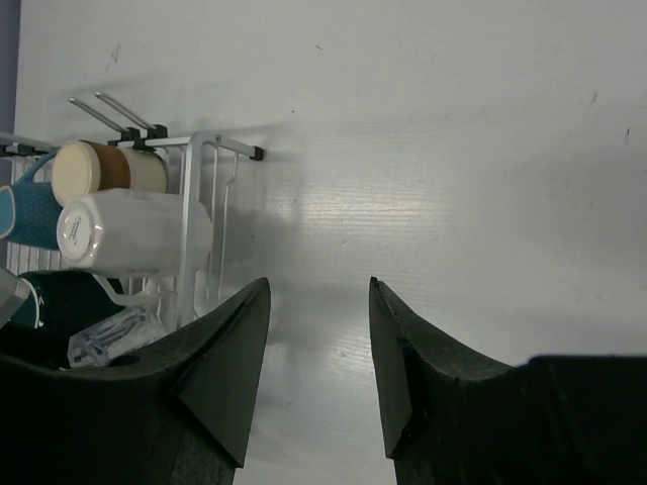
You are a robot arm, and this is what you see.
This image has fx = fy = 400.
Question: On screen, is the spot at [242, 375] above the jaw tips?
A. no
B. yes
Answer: A

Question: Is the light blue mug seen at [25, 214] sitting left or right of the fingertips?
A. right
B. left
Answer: B

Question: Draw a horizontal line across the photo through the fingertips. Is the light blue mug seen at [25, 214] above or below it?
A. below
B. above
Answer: B

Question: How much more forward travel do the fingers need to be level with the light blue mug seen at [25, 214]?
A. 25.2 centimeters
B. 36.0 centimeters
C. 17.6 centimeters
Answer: C

